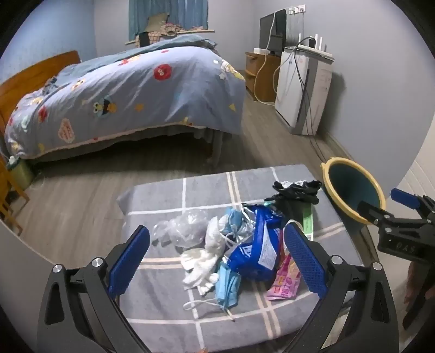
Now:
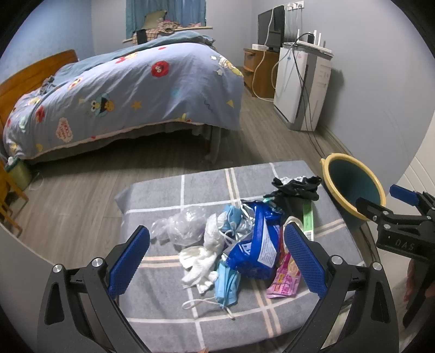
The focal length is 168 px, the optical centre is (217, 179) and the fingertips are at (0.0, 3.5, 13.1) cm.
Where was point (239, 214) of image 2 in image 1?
[240, 217]
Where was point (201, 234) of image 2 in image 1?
[202, 237]
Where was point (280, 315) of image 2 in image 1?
[280, 317]
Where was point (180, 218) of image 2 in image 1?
[182, 220]
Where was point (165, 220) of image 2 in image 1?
[166, 223]
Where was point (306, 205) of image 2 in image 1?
[306, 209]
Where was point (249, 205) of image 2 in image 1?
[250, 208]
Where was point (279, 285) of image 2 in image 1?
[279, 287]
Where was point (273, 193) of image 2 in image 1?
[274, 197]
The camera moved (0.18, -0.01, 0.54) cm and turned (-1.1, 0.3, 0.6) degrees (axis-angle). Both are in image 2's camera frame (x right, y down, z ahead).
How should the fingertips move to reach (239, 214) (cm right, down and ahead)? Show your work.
Match in image 1: (240, 217)
Lens distortion: small
Without the rotation = (240, 217) rotated by (1.1, -0.3, -0.6) degrees = (239, 213)
Disparity in y = 213 - 214 = -1 px, too small to triangulate
Estimated depth: about 32.1 cm
Right of the camera: about 4.2 cm
Down from the camera: about 7.0 cm
Offset = (right, down, depth) - fingertips = (4.2, 7.0, 32.1) - (0.0, 3.5, 13.1) = (4.2, 3.5, 19.0) cm
Between the fingers? no
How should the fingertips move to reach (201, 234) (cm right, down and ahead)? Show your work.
Match in image 1: (202, 237)
Lens distortion: small
Without the rotation = (202, 237) rotated by (1.1, -0.3, -0.6) degrees = (202, 234)
Disparity in x = 202 - 201 = 1 px, too small to triangulate
Estimated depth: about 29.2 cm
Right of the camera: about -2.9 cm
Down from the camera: about 10.1 cm
Offset = (right, down, depth) - fingertips = (-2.9, 10.1, 29.2) - (0.0, 3.5, 13.1) = (-2.9, 6.6, 16.1) cm
Between the fingers? no
